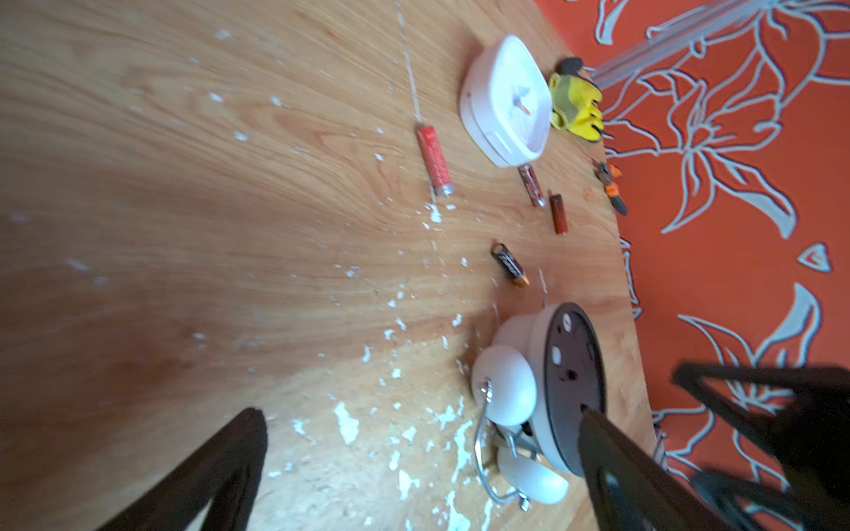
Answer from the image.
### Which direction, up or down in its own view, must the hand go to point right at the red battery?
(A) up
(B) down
(A)

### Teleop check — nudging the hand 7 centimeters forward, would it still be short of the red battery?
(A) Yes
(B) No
(A)

